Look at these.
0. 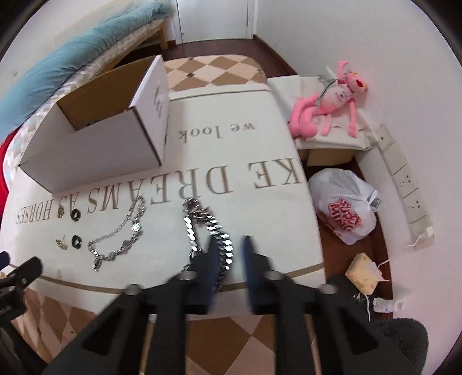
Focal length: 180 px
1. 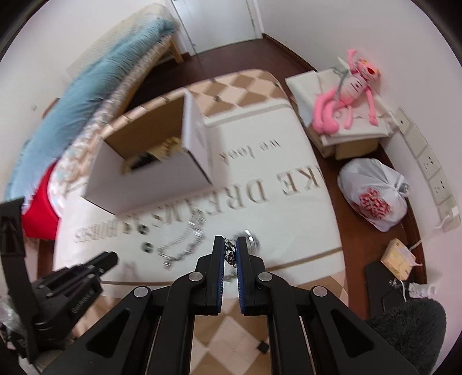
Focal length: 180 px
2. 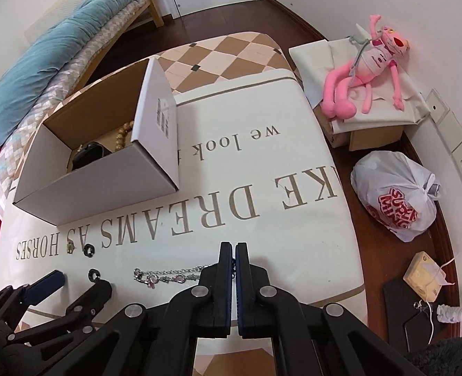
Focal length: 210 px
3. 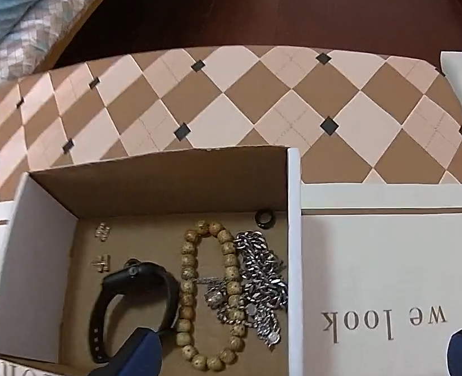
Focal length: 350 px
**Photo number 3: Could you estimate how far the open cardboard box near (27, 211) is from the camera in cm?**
20.7 centimeters

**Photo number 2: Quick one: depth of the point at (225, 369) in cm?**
11.3 centimeters

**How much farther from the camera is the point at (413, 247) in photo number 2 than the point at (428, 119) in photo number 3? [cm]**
21.3 centimeters

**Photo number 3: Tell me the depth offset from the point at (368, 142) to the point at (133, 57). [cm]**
11.0 centimeters

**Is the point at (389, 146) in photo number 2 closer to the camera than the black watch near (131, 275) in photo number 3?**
No

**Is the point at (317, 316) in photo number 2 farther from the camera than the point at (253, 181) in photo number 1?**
No

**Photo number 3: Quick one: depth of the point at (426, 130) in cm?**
25.5 centimeters

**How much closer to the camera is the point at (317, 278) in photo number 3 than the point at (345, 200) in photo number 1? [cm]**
38.5 centimeters

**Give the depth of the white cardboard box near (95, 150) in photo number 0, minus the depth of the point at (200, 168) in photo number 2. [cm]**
-7.2 centimeters

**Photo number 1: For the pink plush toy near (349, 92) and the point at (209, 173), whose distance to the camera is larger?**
The pink plush toy near (349, 92)

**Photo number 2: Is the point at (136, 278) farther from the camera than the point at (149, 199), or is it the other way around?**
The point at (149, 199)

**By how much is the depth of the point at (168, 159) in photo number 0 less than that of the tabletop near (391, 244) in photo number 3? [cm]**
4.8 centimeters

